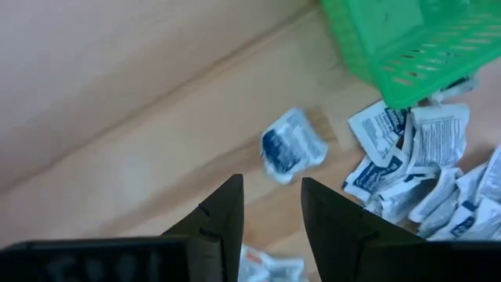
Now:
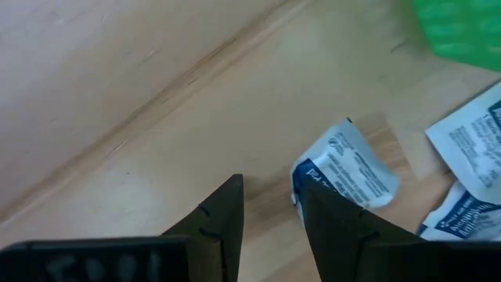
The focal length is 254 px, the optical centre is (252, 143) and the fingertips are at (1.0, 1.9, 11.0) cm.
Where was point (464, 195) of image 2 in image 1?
[370, 163]
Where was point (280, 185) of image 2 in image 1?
[253, 144]
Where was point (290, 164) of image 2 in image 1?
[261, 132]
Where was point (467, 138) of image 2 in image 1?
[371, 126]
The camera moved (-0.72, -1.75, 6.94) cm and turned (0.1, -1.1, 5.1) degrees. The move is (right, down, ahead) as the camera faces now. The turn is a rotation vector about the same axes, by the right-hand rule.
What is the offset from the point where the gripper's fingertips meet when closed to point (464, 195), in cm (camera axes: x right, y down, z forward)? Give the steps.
Match in image 1: (370, 163)
Lens distortion: small
Without the rotation = (370, 163) rotated by (-0.1, 1.1, -5.1) degrees = (377, 153)
Disparity in x = 377 - 464 = -87 px
Pixels from centre = 377 - 252 = 125 px
Depth = (focal length × move right - pixels from centre × move ahead) / disparity = (254 × (-0.72) - 125 × 6.94) / (-87) = (-182.88 - 867.5) / (-87) = -1050.38 / (-87) = 12.1 cm
Right of the camera = (x - centre x) × depth / focal length = (464 - 252) × 12.1 / 254 = 10.1 cm
Down from the camera = (y - centre y) × depth / focal length = (195 - 143) × 12.1 / 254 = 2.5 cm
From the fingertips = (right, down, depth) - fingertips = (10.1, 2.5, 12.1) - (1.0, 1.9, 11.0) = (9.1, 0.6, 1.1) cm
Between the fingers? no
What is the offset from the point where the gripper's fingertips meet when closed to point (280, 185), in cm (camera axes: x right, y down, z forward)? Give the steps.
Match in image 1: (253, 144)
Lens distortion: small
Without the rotation = (253, 144) rotated by (-0.1, 1.1, -5.1) degrees = (258, 144)
Disparity in y = 144 - 185 = -41 px
Pixels from centre = 144 - 143 = 1 px
Depth = (focal length × move down - pixels from centre × move ahead) / disparity = (254 × (-1.75) - 1 × 6.94) / (-41) = (-444.5 - 6.94) / (-41) = -451.44 / (-41) = 11.0 cm
Right of the camera = (x - centre x) × depth / focal length = (280 - 252) × 11.0 / 254 = 1.2 cm
Down from the camera = (y - centre y) × depth / focal length = (185 - 143) × 11.0 / 254 = 1.8 cm
From the fingertips = (right, down, depth) - fingertips = (1.2, 1.8, 11.0) - (1.0, 1.9, 11.0) = (0.2, -0.1, 0.0) cm
Between the fingers? yes
